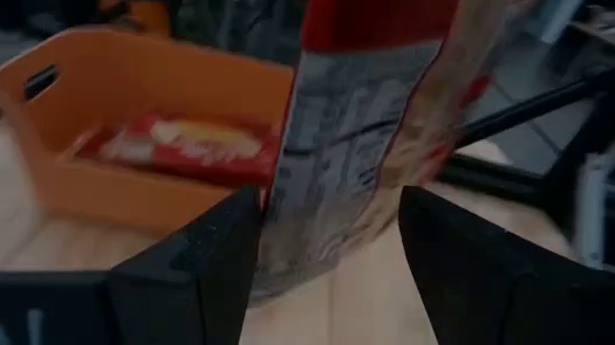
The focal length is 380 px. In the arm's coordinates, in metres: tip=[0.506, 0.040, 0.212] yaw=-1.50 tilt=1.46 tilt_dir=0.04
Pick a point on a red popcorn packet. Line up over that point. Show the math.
Red popcorn packet: at (213, 152)
Where the gripper would land: (336, 203)
Offset right in the picture ≈ -0.066 m
Offset up in the picture ≈ 0.238 m
Picture right, in the arm's axes = (cos(yaw), sin(yaw)) = (cos(-1.50), sin(-1.50)) = (0.071, -0.997)
Picture up, in the arm's axes = (-sin(yaw), cos(yaw)) = (0.997, 0.071)
Move = offset right × picture right + offset up × picture up = -0.066 × (0.071, -0.997) + 0.238 × (0.997, 0.071) = (0.233, 0.083) m
New position = tip + move = (0.506, 0.040) + (0.233, 0.083) = (0.739, 0.123) m
Length of the move = √(0.233² + 0.083²) = 0.247 m
Already lined up (within 0.02 m)? 0.247 ≥ 0.02, so no
